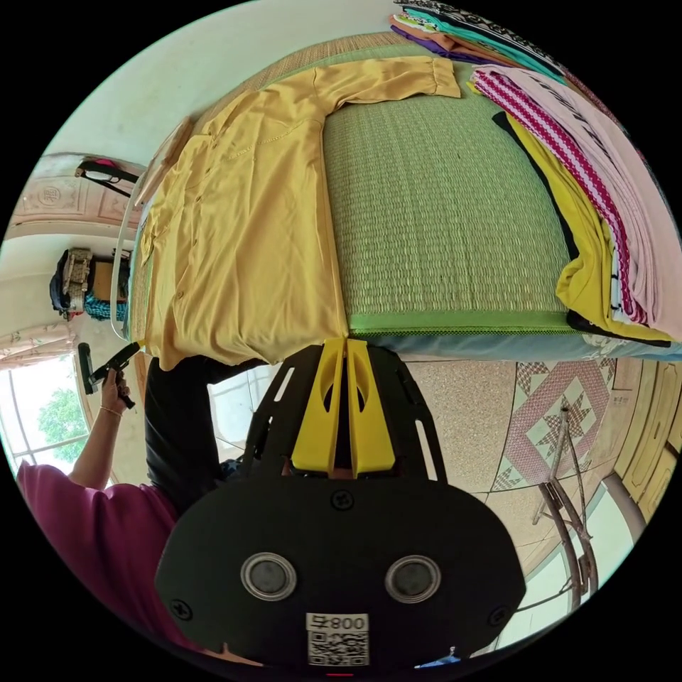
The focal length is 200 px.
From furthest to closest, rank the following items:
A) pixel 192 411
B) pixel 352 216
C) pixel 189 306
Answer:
pixel 192 411 > pixel 189 306 > pixel 352 216

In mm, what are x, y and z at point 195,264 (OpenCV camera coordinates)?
(-339, -190, 360)

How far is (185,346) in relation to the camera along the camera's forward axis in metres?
0.390

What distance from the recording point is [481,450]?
851mm

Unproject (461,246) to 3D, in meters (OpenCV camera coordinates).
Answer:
(0.141, -0.121, 0.198)

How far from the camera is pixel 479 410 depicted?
0.837 m

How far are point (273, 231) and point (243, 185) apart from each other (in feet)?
0.600

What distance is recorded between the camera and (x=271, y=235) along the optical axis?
0.919ft

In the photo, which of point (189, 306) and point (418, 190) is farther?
point (189, 306)

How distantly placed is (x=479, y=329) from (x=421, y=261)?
0.344 feet

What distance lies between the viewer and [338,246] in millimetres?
247

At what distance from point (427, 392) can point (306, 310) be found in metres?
0.869

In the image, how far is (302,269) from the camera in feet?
0.840

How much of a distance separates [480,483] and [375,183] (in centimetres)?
143.3

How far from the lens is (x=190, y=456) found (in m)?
0.410

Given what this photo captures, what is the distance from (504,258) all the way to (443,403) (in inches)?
34.68

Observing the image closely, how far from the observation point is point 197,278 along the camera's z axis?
14.01 inches

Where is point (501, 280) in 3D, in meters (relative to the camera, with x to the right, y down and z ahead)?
(0.185, -0.079, 0.185)

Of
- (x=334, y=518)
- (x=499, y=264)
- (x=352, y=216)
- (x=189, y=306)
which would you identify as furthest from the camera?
(x=189, y=306)

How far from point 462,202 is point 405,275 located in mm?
132

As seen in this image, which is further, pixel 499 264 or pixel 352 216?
pixel 352 216

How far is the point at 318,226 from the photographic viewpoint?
0.237 meters
